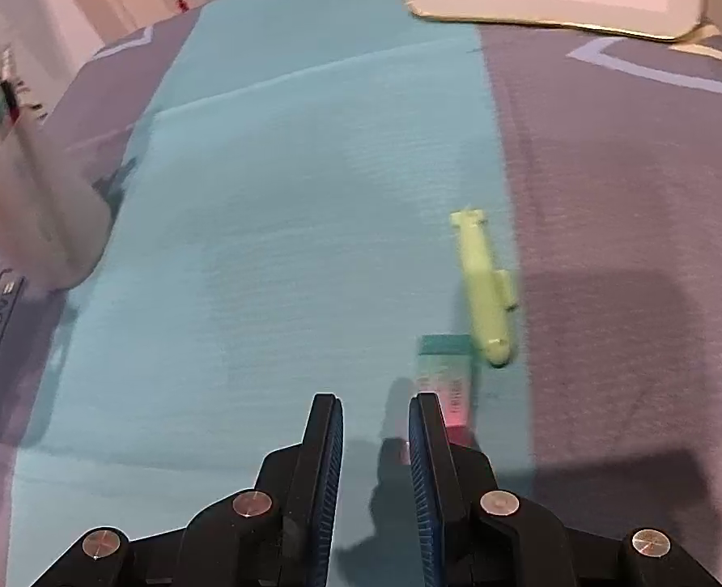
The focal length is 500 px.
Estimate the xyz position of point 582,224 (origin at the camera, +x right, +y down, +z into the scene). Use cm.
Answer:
(9.1, -2.8, 19.0)

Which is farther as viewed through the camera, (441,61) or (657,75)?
(441,61)

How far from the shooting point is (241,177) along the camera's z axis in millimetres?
265

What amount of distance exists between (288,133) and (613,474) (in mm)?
235

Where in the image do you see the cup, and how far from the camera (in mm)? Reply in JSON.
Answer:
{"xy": [35, 213], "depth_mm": 228}

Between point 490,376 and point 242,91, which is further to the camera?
point 242,91

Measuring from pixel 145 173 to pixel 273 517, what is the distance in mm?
283

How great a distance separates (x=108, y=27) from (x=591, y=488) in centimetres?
84.4

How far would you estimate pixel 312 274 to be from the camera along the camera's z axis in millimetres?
218

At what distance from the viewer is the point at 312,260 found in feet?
0.729

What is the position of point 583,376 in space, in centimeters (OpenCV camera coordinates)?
(7.8, 2.9, 16.1)

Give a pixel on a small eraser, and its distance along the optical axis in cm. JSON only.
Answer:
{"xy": [448, 379], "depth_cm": 16.6}

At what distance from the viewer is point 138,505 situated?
0.185 meters

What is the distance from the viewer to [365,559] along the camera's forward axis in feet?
0.498

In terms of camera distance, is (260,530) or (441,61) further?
(441,61)

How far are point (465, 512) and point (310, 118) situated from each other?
9.59 inches

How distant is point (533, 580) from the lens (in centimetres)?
6.0

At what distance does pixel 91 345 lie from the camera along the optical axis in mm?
240

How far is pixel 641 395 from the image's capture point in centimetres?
15.0
